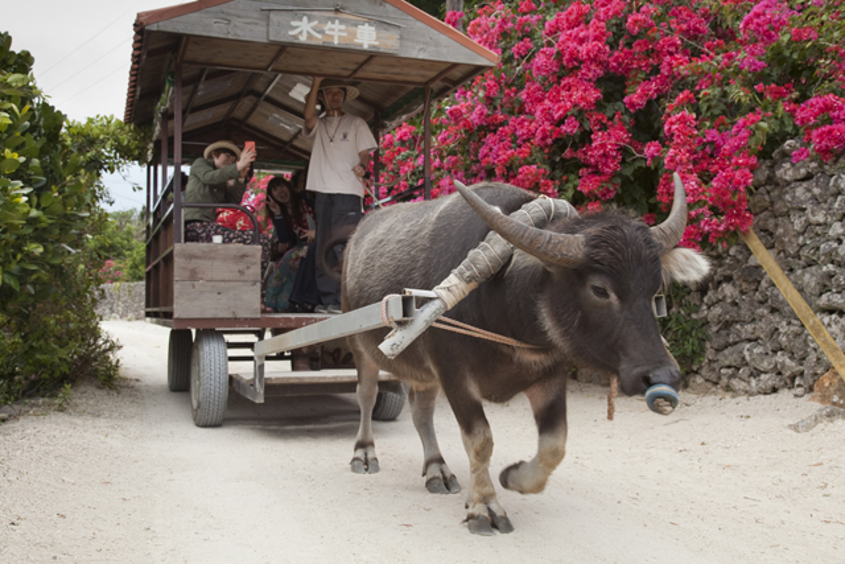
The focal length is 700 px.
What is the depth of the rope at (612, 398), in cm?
319.5
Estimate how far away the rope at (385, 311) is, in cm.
276.5
